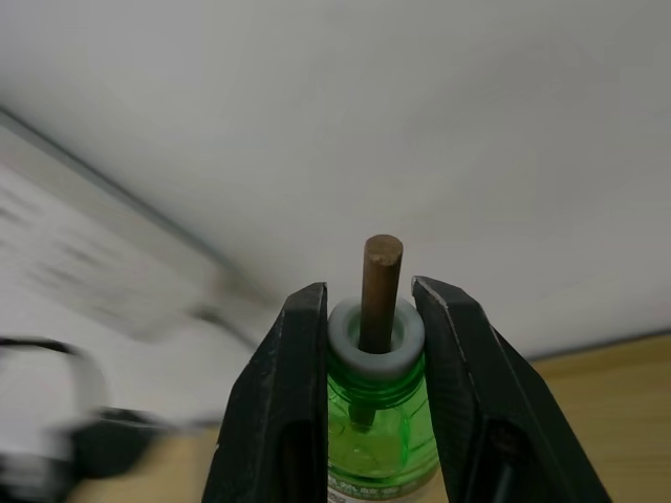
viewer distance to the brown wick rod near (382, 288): 3.0 in.
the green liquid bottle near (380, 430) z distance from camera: 3.5 in.
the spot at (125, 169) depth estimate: 8.1 in.
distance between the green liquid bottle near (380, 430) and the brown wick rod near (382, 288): 1.3 in.
